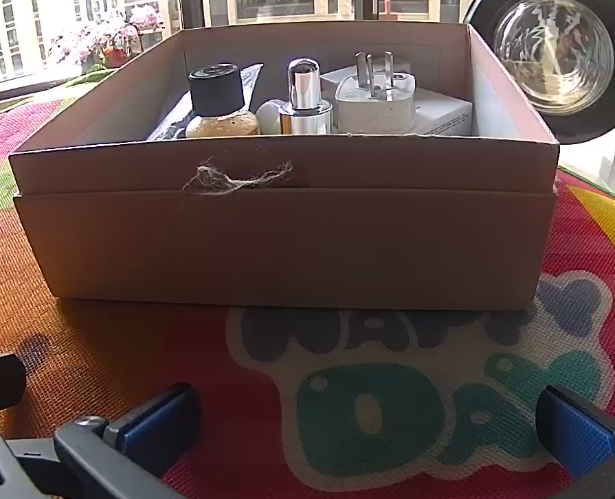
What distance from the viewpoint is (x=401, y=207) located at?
0.16m

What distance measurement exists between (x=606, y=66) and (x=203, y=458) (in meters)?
1.35

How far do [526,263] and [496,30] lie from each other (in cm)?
125.4

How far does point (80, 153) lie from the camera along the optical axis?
0.17m

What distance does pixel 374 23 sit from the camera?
0.31 m

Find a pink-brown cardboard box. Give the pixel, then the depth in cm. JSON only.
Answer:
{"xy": [286, 231], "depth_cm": 17.1}

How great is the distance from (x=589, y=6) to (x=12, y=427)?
1350 mm

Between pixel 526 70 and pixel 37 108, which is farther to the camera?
pixel 526 70

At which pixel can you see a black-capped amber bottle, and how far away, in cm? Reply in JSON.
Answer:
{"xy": [218, 104], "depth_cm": 18.6}

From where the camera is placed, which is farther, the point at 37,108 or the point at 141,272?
the point at 37,108

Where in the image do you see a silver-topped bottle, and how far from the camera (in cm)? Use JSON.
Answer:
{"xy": [306, 101], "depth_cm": 19.7}

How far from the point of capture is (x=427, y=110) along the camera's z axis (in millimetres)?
279

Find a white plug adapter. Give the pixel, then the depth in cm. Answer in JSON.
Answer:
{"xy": [376, 97], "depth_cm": 24.7}

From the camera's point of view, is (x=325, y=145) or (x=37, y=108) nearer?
(x=325, y=145)

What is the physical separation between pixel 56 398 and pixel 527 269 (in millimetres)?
176

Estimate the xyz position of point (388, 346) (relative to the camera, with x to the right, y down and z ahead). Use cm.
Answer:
(2.8, 3.4, 17.6)

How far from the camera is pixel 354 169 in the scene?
0.15m

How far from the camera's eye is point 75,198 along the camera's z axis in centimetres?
17.4

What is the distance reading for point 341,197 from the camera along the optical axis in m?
0.16

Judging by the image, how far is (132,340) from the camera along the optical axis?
188mm

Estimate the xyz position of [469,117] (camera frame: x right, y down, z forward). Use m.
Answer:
(0.095, -0.080, 0.288)
